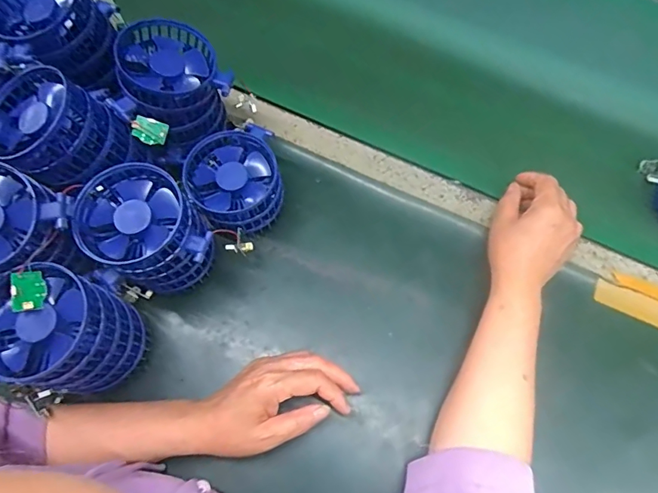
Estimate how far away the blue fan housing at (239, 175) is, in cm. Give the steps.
Edges: (234, 129), (234, 229)
True size ≈ 10.5 cm
Size in the image = 229 - 129 = 100 px
Focal length ≈ 460 px
Distance from the camera = focal length · true size / size in the image = 460 · 10.5 / 100 = 48.3 cm
